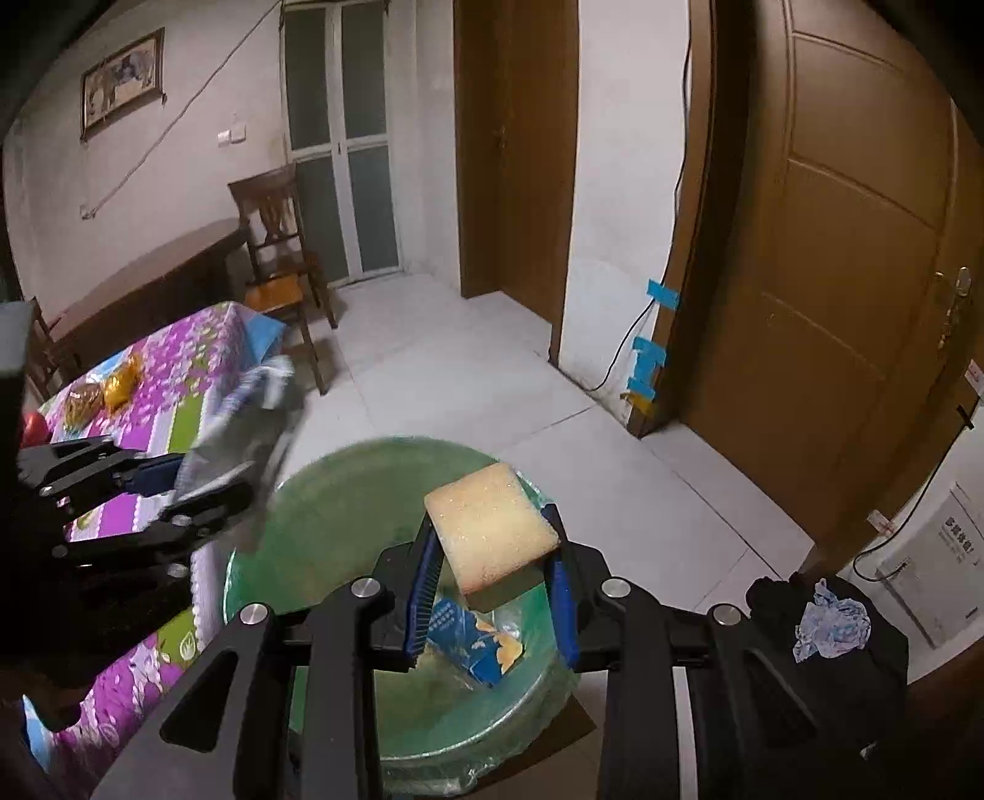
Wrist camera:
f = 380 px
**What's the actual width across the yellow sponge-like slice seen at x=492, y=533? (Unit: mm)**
Approximately 27 mm.

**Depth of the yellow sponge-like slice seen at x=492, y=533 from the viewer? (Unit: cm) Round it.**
Approximately 9 cm.

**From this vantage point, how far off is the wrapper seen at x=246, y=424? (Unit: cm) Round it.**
Approximately 15 cm.

